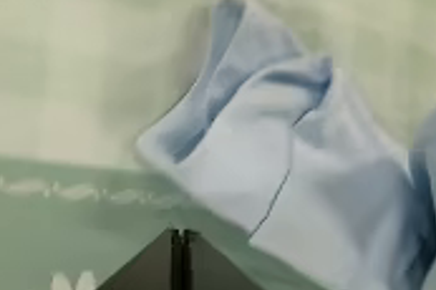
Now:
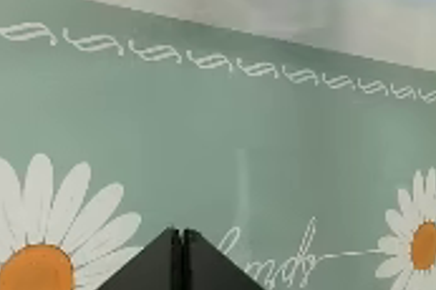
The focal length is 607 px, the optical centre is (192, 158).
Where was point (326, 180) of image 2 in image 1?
out of view
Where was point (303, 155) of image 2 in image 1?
[287, 276]
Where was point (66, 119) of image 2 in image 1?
[105, 254]
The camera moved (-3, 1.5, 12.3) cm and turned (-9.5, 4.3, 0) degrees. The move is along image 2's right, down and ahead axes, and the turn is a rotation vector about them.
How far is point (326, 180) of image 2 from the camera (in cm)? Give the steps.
Same point in image 1: out of view, so can't triangulate
Depth by eye ≈ 39.0 cm
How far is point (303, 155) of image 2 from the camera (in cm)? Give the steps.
Same point in image 1: (287, 276)
Lens distortion: small
Corrected for the turn = (287, 276) rotated by (9.5, -4.3, 0) degrees = (239, 173)
Shift in x = 239 − 303 = -64 px
Pixels from centre = 239 − 192 = 47 px
Depth = (focal length × move right − pixels from centre × move ahead) ÷ shift = (607 × (-3) − 47 × 12.3) ÷ (-64) = (-1821 − 578.1) ÷ (-64) = -2399.1 ÷ (-64) = 37.5 cm
